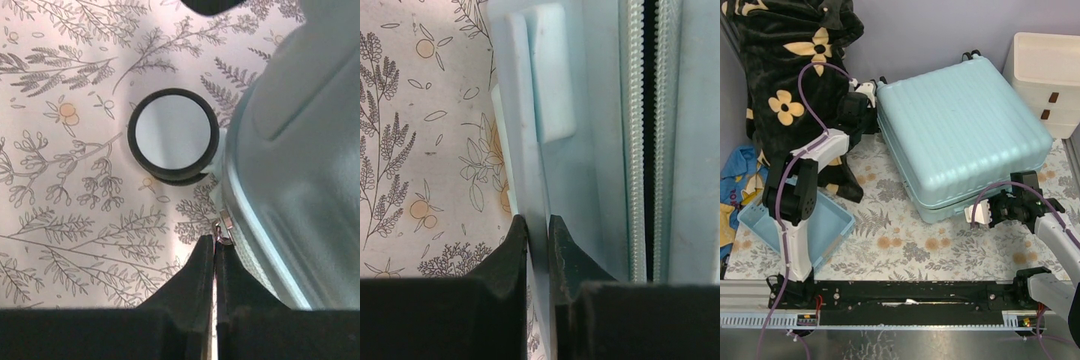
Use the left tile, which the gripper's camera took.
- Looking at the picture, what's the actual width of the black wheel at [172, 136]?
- About 0.055 m
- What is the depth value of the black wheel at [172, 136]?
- About 0.209 m
